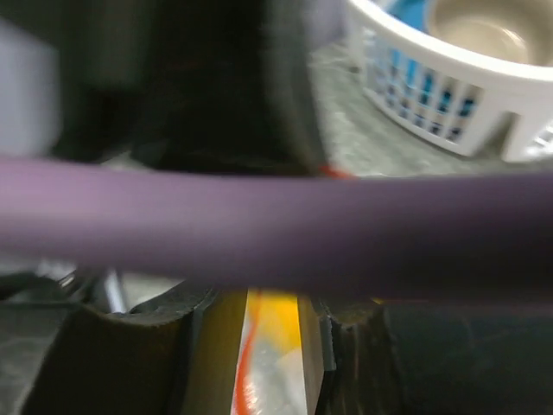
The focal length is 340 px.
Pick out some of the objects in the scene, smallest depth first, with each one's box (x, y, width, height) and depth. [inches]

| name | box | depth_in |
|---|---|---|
| black plastic object | [0, 0, 327, 176] | 3.9 |
| white plastic basket | [346, 0, 207, 163] | 13.4 |
| beige cup | [426, 0, 127, 66] | 15.1 |

